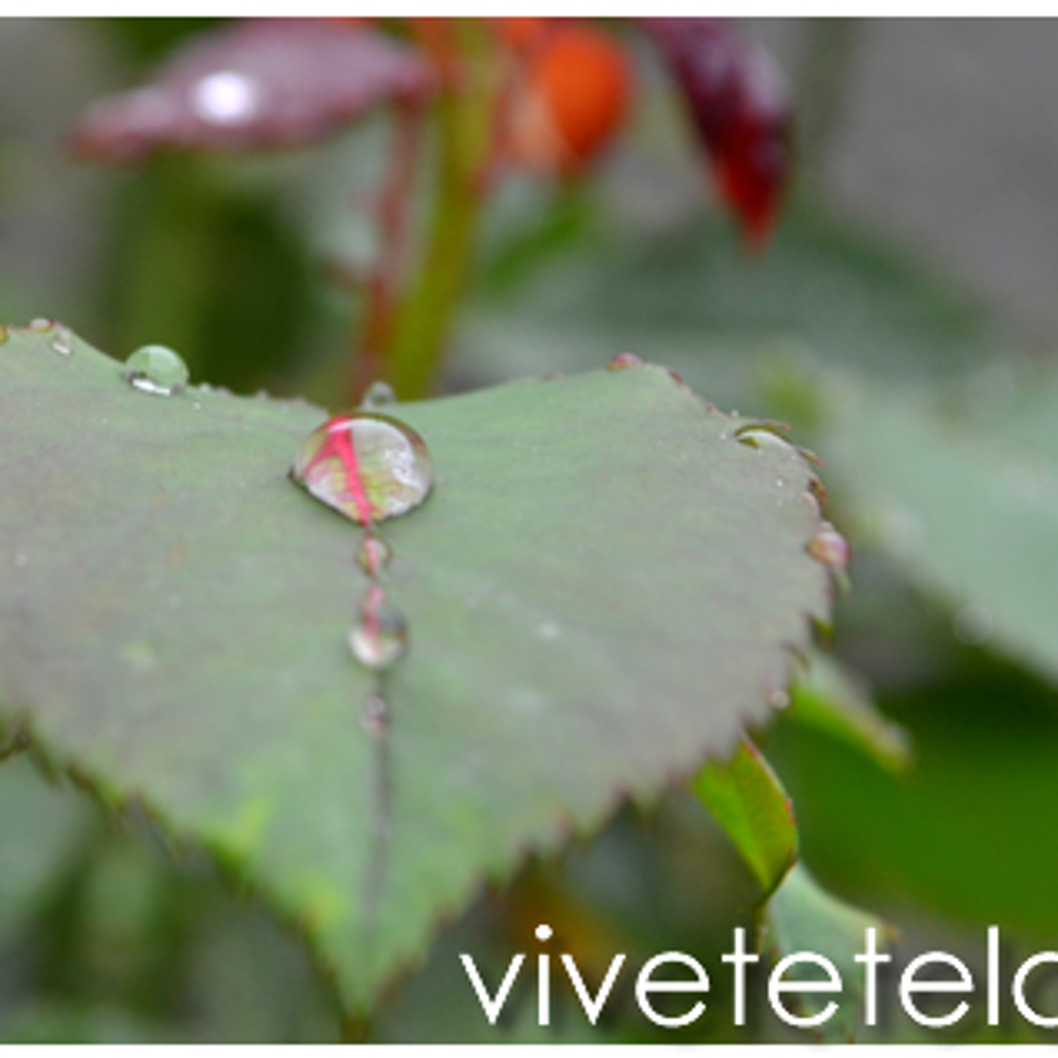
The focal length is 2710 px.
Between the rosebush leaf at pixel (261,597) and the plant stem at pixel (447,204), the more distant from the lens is the plant stem.
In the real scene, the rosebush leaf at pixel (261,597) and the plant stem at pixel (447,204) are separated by 6cm, point to point.
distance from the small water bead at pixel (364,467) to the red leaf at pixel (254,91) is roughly 6cm
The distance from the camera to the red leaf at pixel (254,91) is 16cm.
